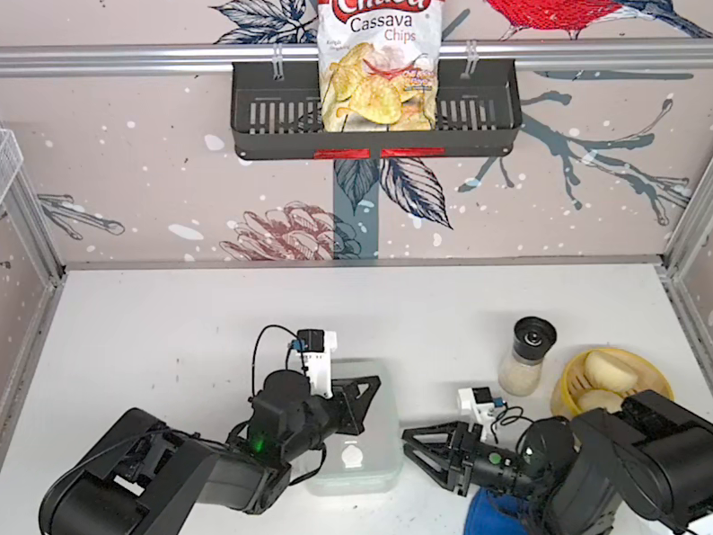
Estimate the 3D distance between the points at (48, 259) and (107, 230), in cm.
12.5
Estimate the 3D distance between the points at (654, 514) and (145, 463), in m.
0.45
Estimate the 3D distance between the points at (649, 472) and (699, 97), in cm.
77.5
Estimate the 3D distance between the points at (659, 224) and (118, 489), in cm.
110.5
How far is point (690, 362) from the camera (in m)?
1.09
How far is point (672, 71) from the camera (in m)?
1.02
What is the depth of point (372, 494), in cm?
92.3
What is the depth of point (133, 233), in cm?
122.8
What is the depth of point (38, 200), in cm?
116.9
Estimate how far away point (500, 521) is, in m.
0.88
